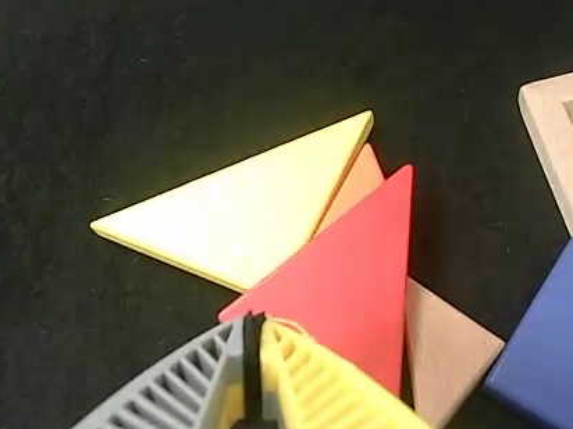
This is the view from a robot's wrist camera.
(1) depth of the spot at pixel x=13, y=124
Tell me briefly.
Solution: Somewhere near 22.5 cm.
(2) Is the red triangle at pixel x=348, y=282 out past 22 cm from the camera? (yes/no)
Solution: no
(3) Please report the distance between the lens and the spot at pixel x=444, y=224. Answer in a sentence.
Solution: The depth is 17.8 cm.
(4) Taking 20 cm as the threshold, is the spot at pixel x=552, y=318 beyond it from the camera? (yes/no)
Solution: no
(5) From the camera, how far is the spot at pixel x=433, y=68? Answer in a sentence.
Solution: It's roughly 20.1 cm from the lens.
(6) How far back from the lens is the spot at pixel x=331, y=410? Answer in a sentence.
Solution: It's 9.9 cm away.
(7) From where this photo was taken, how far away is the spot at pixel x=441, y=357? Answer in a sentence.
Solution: It's roughly 15.7 cm from the lens.
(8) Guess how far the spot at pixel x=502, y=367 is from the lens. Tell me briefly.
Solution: Maybe 15.3 cm.
